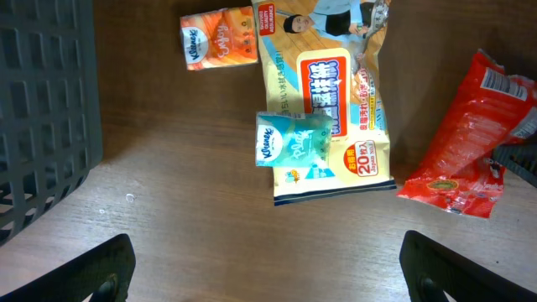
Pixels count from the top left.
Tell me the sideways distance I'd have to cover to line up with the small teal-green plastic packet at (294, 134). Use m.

right 0.024 meters

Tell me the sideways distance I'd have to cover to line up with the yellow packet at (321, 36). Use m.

right 0.049 meters

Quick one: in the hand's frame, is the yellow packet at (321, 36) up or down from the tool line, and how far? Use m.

up 0.057 meters

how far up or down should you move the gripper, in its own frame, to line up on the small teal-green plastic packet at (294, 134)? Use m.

down 0.028 meters

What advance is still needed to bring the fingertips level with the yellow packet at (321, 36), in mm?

201 millimeters

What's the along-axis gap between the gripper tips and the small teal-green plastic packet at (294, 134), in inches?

6.7 inches

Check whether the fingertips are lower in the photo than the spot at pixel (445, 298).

no

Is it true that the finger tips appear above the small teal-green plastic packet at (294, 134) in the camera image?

no

